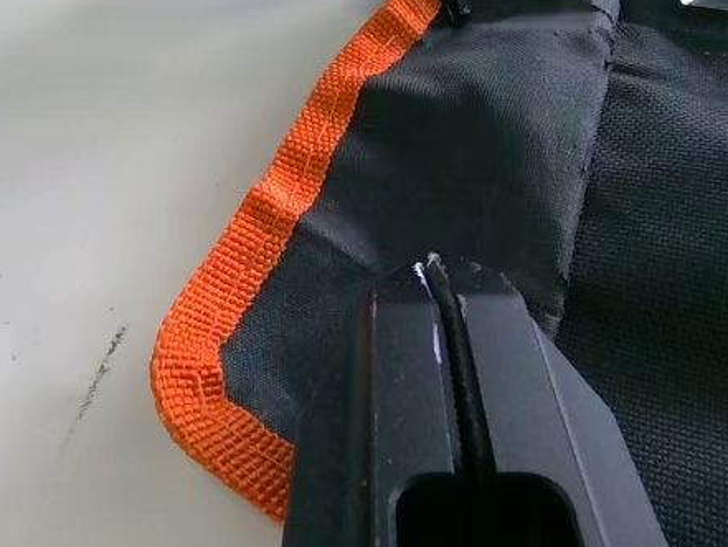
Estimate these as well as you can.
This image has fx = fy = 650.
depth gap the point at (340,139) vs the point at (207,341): 2.4 centimetres
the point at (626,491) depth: 5.9 centimetres
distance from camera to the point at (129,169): 12.1 centimetres
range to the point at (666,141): 11.5 centimetres
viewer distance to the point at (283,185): 11.7 centimetres
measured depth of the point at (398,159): 12.1 centimetres
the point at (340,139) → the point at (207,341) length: 4.8 centimetres
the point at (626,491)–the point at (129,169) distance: 10.0 centimetres
